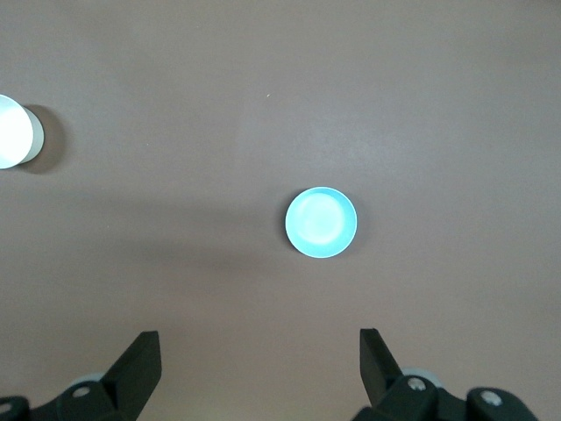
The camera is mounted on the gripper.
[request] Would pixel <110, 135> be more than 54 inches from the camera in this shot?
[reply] No.
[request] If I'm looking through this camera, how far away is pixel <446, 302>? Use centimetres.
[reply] 63.2 centimetres.
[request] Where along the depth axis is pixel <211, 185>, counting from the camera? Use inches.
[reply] 24.0 inches.
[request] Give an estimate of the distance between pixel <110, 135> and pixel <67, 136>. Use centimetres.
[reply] 7.8 centimetres.
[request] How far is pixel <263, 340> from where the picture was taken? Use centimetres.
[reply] 64.4 centimetres.
